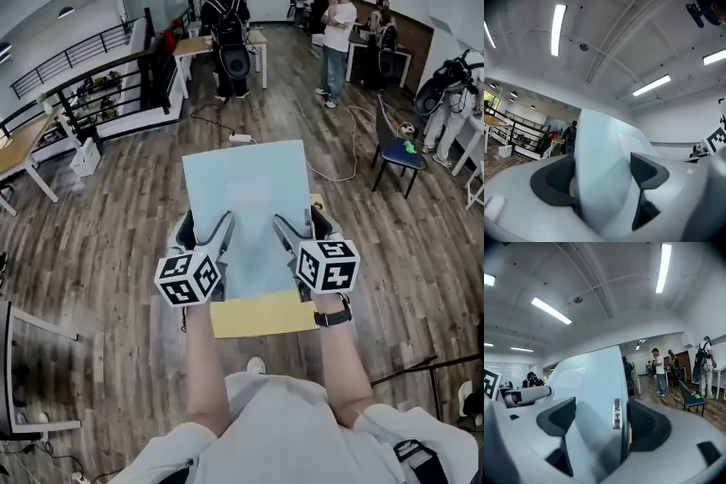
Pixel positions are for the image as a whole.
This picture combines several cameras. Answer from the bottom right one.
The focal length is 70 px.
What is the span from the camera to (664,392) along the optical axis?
2163 mm

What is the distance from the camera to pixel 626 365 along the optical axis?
2828 millimetres

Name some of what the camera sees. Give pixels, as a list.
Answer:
- board (590, 393)

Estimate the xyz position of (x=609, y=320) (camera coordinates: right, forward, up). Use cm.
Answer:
(21.7, 290.9, 189.0)

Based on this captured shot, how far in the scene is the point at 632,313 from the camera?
8.596 ft

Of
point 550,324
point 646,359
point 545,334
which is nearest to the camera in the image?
point 550,324

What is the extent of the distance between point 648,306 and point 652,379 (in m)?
5.016

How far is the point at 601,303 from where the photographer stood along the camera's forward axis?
2.099 meters

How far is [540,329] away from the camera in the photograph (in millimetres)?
2627

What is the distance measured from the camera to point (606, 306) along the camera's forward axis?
2.252 meters

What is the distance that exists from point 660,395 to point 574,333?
16.067 feet

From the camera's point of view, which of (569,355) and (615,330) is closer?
(615,330)

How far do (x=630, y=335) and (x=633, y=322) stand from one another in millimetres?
591

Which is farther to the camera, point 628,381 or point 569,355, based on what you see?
point 569,355

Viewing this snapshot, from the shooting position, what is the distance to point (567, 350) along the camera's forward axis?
3.516 m

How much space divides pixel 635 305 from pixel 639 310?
0.893 feet

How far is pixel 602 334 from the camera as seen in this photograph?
2984mm

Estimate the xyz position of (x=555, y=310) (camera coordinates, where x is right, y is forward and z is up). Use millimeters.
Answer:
(-1193, 1293, 1317)
